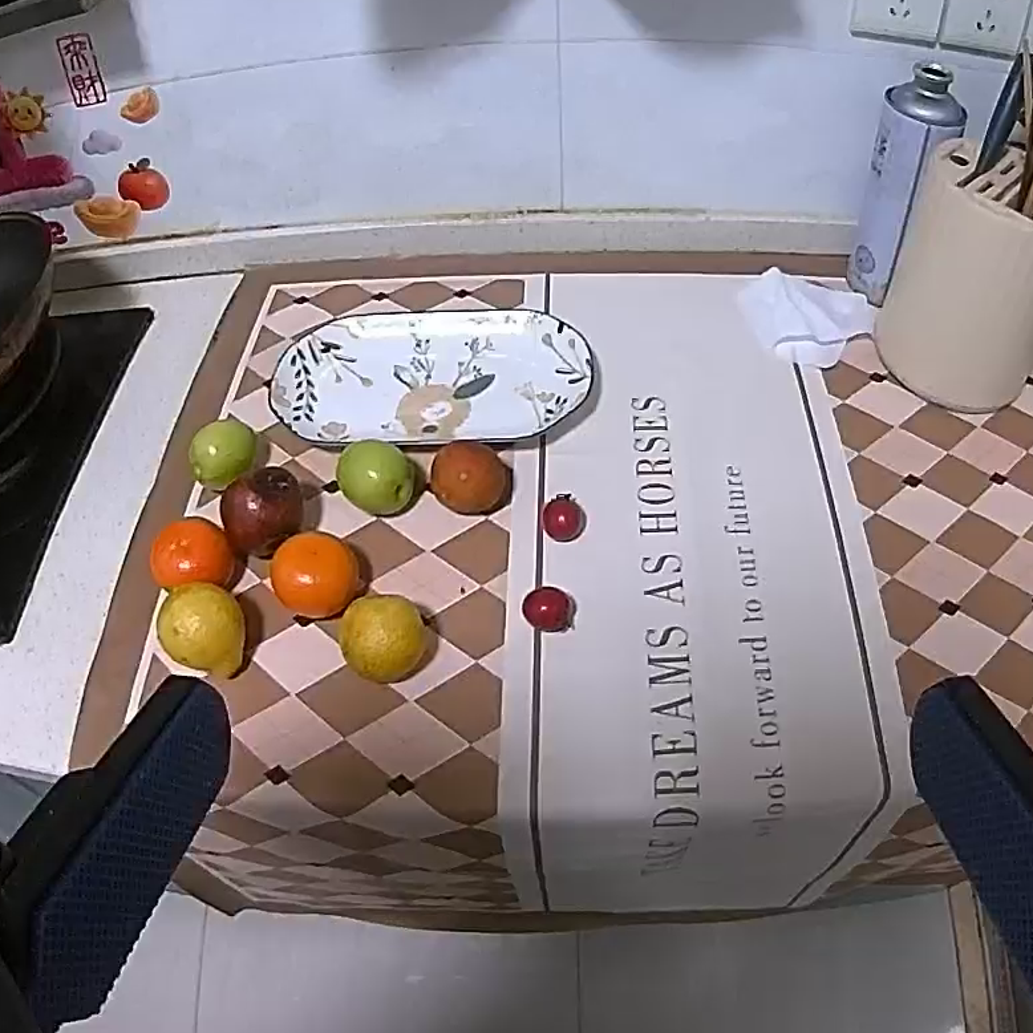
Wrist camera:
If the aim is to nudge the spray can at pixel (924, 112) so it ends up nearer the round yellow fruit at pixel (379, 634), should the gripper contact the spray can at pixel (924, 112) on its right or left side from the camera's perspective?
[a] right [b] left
[a] right
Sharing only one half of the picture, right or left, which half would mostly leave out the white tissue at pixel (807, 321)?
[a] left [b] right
[a] left
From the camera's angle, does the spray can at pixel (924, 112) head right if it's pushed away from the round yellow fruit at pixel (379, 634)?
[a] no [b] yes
[b] yes
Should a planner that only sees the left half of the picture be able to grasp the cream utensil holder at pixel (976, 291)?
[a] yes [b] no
[b] no
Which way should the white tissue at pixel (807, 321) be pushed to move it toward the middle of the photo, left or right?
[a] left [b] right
[a] left
